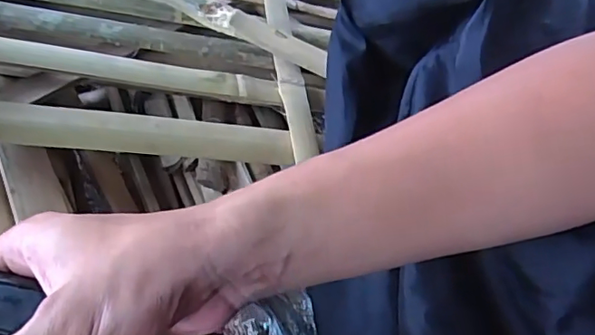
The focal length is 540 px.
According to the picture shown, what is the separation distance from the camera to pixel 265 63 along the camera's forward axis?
459 mm

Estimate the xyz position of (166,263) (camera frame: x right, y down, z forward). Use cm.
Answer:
(-5.2, 3.8, 21.4)

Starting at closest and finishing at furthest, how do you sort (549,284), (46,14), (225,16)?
(549,284) → (46,14) → (225,16)

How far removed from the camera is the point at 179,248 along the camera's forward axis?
0.217 m

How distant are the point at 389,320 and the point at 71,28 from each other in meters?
0.311

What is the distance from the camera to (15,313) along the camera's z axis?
0.758ft

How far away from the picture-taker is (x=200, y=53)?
44.1 cm

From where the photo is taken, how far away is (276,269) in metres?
0.241

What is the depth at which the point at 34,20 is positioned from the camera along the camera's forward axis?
0.397 m

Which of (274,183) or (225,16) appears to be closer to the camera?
(274,183)

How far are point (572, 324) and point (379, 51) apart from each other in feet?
0.745

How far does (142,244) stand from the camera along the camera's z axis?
215 mm

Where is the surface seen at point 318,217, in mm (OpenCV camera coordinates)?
(9, 22, 236)

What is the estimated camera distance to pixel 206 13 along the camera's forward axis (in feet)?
1.474

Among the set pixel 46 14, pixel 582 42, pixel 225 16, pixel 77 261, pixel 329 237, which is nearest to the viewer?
pixel 77 261

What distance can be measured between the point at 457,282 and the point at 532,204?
85 mm

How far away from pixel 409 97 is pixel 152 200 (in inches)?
8.66

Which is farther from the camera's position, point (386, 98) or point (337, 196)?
point (386, 98)

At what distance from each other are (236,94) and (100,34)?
11.4 centimetres

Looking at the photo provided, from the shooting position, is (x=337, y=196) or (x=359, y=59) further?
(x=359, y=59)

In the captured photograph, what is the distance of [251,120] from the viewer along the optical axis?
1.583 ft

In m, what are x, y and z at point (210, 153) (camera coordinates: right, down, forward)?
(-0.061, -0.010, 0.382)

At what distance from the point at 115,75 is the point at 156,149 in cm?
7.1
